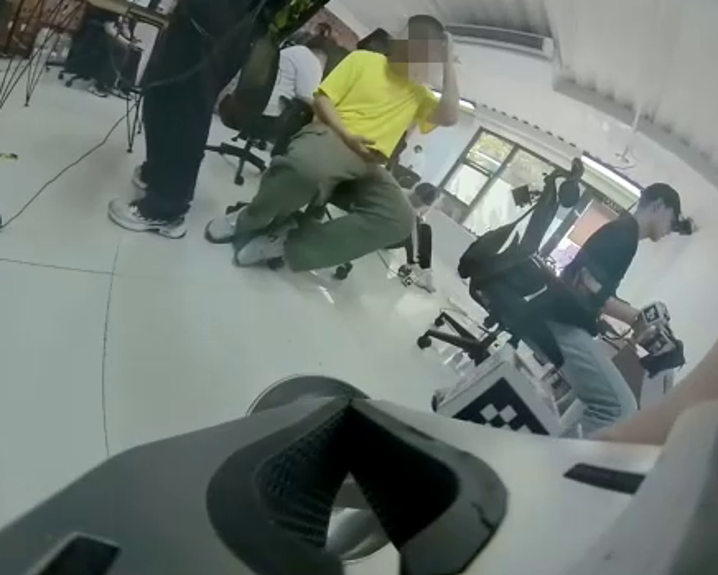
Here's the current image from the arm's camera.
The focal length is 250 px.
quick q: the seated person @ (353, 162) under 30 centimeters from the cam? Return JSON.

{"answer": false}

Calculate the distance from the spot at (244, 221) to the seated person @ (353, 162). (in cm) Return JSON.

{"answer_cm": 45.6}

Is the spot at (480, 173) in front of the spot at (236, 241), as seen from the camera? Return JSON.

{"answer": false}

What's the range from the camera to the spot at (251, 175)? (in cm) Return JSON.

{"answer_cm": 173.0}

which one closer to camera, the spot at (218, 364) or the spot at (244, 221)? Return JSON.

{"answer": "spot at (218, 364)"}

